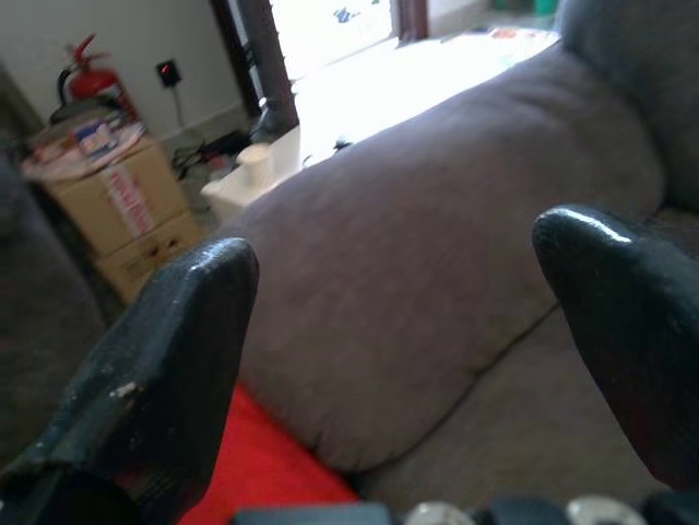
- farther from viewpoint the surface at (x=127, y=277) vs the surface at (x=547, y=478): The surface at (x=127, y=277)
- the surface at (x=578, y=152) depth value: 19in
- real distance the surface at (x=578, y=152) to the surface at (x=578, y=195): 2in
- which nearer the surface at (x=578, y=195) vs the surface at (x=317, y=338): The surface at (x=317, y=338)
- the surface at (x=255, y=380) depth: 15in
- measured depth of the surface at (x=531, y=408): 15in
